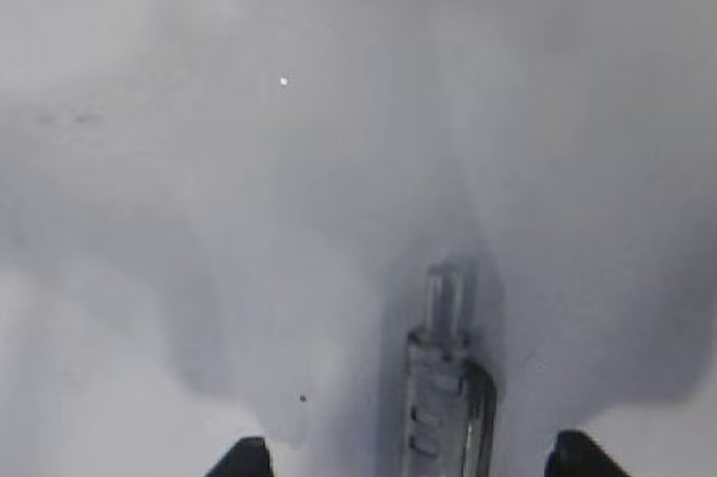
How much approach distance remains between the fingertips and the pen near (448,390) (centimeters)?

0.9 cm

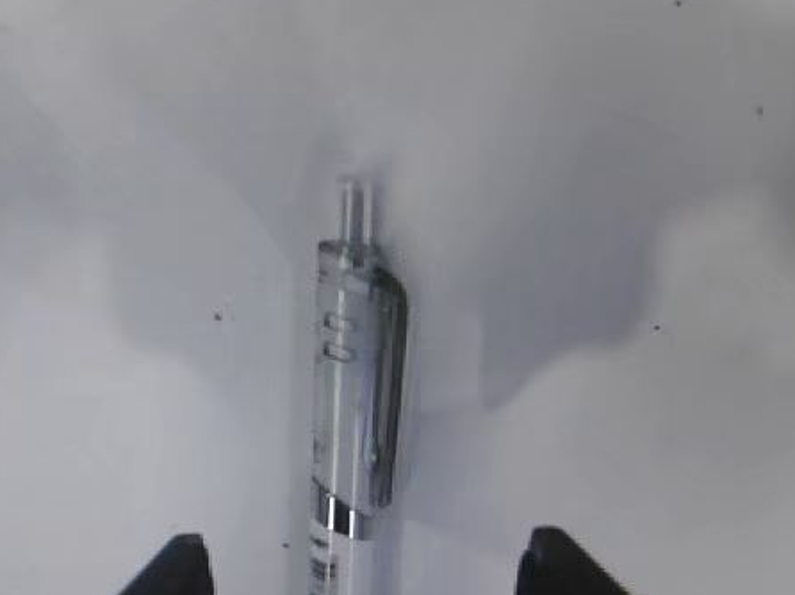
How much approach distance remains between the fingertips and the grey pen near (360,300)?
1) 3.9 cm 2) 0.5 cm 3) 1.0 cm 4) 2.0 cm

1

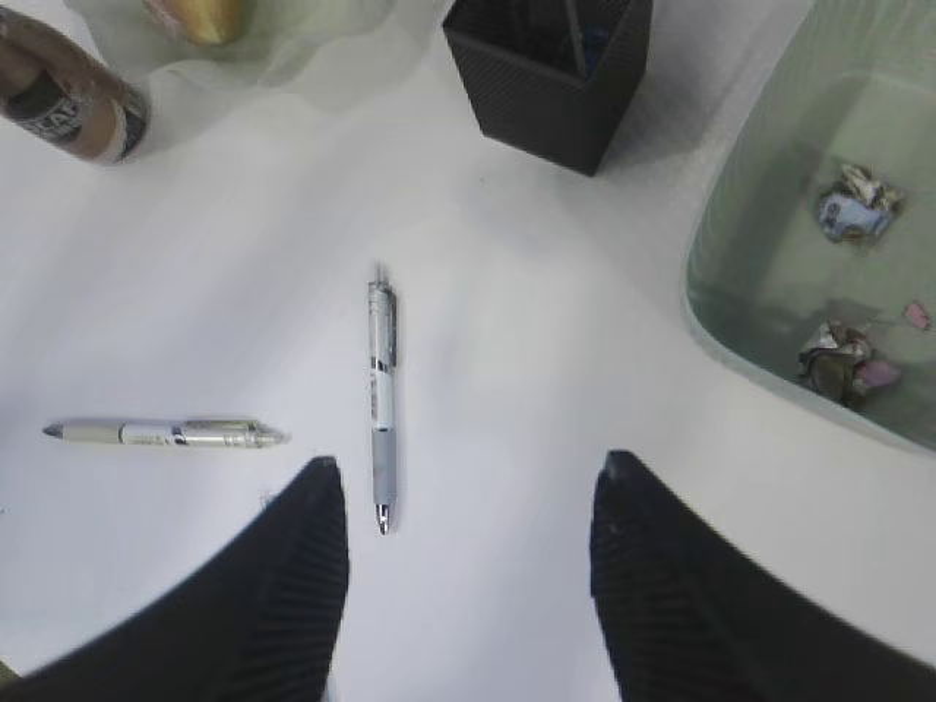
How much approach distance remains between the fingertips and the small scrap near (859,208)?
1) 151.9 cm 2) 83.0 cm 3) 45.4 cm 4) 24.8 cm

4

